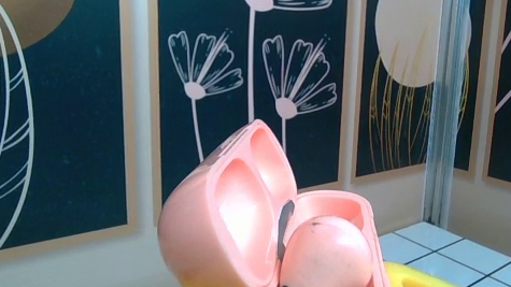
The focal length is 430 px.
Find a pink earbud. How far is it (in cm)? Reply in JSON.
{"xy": [326, 272], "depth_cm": 6.6}
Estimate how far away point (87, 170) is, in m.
0.490
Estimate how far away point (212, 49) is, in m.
0.561
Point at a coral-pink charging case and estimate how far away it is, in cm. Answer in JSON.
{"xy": [228, 240], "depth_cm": 6.2}
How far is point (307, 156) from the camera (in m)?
0.695
